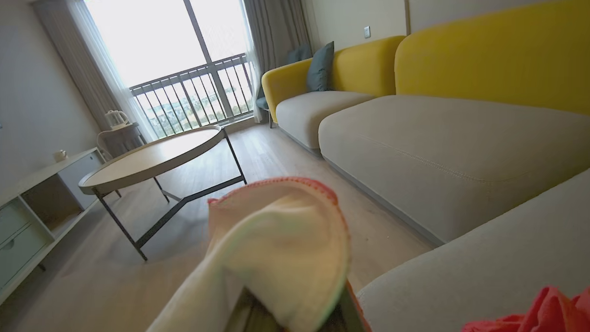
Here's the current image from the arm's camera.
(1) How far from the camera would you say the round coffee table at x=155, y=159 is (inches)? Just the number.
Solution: 44.0
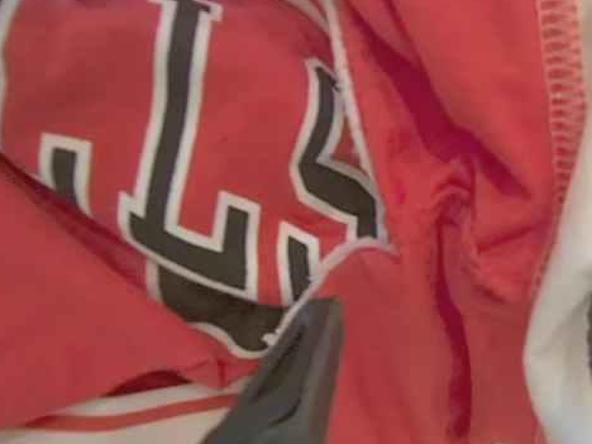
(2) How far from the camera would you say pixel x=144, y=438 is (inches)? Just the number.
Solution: 7.3
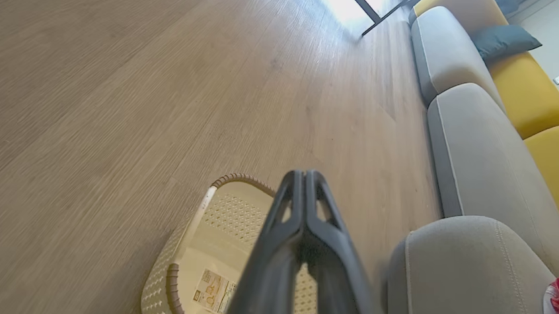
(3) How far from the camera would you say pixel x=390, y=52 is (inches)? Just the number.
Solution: 74.1
